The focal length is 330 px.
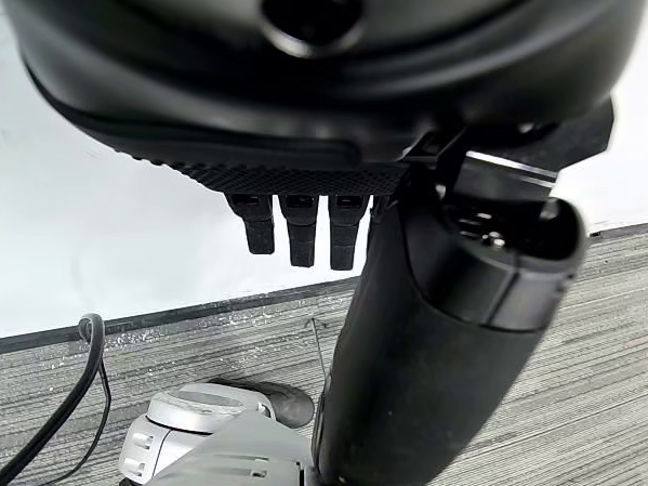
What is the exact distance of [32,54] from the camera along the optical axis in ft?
0.172

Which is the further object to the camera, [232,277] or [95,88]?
[232,277]

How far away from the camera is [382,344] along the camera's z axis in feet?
0.238

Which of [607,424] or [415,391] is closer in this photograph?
[415,391]

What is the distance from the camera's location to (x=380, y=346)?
73mm

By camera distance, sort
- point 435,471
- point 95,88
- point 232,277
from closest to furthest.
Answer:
point 95,88 → point 435,471 → point 232,277

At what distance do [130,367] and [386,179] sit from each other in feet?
2.001

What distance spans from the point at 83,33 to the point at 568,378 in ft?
2.811

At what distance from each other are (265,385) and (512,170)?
59.2 cm

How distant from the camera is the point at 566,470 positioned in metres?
0.610

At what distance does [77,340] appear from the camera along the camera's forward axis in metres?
0.549

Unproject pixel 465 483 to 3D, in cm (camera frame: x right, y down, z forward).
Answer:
(25.4, 43.1, 57.4)

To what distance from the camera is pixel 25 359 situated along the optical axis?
1.748ft

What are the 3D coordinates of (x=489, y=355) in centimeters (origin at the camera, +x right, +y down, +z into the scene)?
(3.2, 2.2, 6.2)

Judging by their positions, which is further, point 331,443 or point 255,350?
point 255,350

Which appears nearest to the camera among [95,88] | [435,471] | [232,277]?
[95,88]

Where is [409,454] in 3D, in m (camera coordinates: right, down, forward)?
(0.021, 0.052, 0.079)

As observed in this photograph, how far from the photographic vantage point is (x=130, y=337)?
0.555 metres

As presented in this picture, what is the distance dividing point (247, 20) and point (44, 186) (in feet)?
1.272

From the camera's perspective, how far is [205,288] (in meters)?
0.554

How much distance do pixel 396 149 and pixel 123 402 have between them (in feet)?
2.097

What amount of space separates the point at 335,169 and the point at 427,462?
0.245 feet

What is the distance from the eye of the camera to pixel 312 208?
11.9cm
